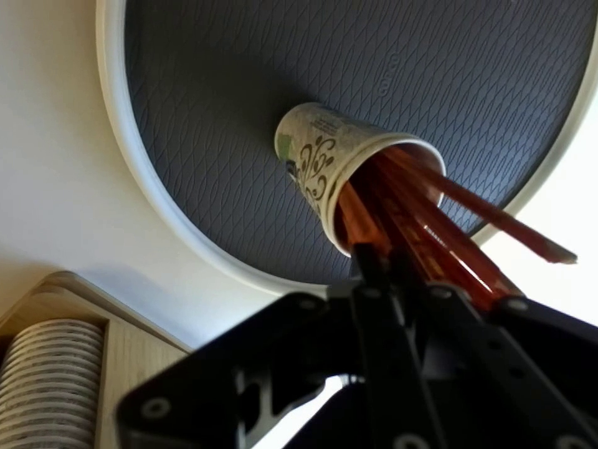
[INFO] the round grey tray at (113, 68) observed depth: 13 inches
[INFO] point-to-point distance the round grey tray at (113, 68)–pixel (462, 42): 11 inches
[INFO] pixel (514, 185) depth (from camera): 19 inches
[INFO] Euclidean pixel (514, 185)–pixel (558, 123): 3 inches
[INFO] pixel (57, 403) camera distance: 12 inches
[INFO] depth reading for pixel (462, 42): 16 inches
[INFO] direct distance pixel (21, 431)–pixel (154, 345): 5 inches
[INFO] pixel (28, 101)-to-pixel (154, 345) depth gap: 3 inches
